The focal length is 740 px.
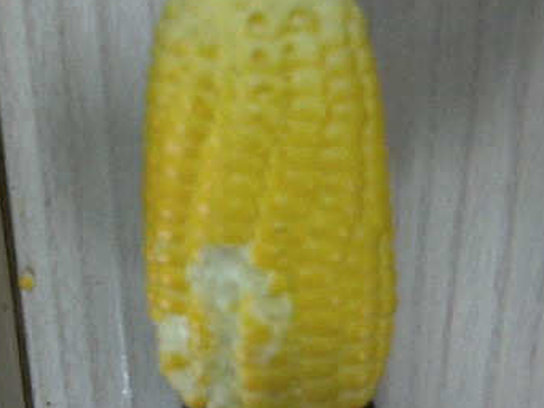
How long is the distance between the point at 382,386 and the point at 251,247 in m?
0.13

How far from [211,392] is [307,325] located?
2.0cm

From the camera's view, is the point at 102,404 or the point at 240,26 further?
the point at 102,404

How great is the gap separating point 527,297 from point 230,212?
5.33 inches

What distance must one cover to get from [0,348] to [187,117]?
110mm

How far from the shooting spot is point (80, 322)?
8.22 inches

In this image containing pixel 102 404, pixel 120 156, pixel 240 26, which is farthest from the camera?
pixel 102 404

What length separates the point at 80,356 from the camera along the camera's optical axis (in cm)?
21.3

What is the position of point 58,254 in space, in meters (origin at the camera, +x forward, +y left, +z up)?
(0.200, 0.058, -0.014)

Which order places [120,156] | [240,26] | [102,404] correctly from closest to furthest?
[240,26]
[120,156]
[102,404]

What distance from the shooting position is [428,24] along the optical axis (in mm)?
189

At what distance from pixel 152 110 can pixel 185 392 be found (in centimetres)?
4.8

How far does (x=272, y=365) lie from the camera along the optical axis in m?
0.12

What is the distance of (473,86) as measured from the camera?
0.644 ft

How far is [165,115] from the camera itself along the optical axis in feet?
0.38

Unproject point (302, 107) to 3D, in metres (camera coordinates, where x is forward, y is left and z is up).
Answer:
(0.111, -0.005, 0.014)

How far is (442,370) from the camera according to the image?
0.746ft

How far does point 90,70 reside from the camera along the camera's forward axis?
0.18 meters

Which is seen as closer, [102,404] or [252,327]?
[252,327]

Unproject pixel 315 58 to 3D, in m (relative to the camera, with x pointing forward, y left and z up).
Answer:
(0.110, -0.006, 0.022)

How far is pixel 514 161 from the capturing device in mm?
205

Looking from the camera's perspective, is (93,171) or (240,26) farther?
(93,171)
